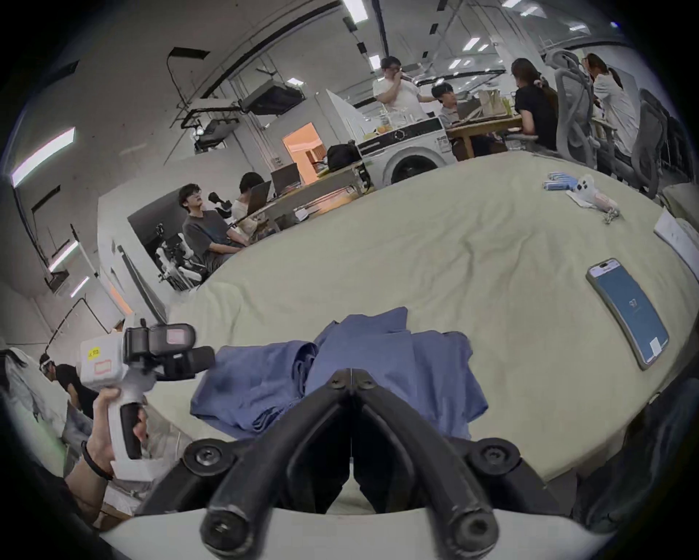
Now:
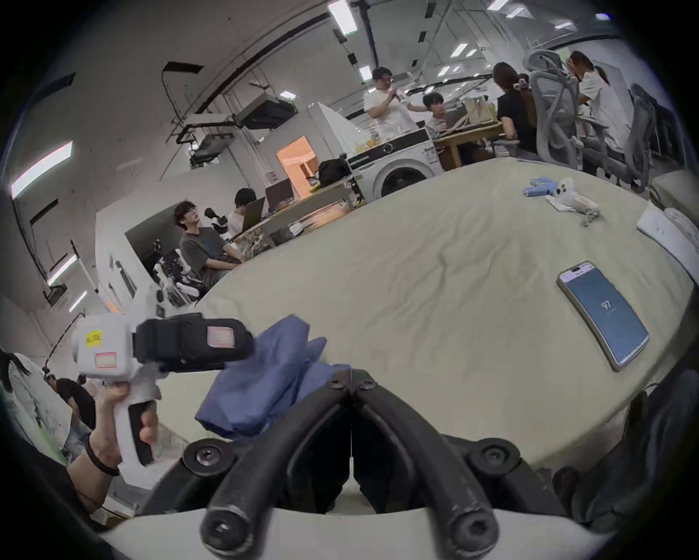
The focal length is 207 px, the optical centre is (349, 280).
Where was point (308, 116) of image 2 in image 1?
[316, 103]
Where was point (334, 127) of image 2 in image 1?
[342, 114]
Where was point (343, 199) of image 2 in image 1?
[351, 185]
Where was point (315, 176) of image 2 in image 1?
[323, 161]
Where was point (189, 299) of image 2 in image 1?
[191, 283]
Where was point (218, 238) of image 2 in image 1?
[222, 222]
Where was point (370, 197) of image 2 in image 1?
[380, 183]
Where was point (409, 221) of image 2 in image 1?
[425, 207]
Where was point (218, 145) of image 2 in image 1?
[223, 130]
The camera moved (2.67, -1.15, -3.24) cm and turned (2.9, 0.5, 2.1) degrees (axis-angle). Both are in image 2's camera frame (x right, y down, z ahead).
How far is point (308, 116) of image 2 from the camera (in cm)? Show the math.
Match in image 1: (316, 103)
Lens distortion: too large to triangulate
Depth by eye ≈ 479.9 cm
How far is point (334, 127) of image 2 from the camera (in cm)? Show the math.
Match in image 1: (342, 114)
Lens distortion: too large to triangulate
Depth by eye ≈ 519.0 cm
